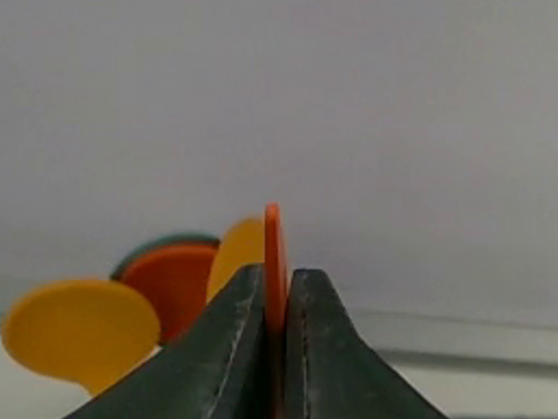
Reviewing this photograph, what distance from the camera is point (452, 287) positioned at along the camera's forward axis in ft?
1.383

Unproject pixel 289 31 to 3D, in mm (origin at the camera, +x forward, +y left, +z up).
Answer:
(296, -4, 62)

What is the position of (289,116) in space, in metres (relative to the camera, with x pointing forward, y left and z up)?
(0.332, -0.005, 0.037)

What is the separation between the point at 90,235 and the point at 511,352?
0.222 meters

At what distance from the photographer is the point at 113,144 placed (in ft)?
1.179

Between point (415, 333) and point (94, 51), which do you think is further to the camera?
point (415, 333)

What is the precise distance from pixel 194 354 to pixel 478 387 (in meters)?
0.348

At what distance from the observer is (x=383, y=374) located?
0.313 feet

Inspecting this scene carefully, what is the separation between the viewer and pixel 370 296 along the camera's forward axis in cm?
43.6

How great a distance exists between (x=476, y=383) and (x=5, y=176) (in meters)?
0.248

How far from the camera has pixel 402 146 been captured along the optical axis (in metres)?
0.340

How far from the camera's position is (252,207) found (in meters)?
0.385

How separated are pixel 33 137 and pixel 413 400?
30.0 centimetres

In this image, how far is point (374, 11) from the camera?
0.284 metres

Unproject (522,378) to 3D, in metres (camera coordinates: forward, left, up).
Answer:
(0.429, -0.124, -0.086)

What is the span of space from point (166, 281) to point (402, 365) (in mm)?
240

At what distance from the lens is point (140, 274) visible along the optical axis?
21.5 cm

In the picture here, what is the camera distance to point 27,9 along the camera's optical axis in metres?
0.299

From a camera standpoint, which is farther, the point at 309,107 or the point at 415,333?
the point at 415,333

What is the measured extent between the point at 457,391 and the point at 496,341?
3.6 cm
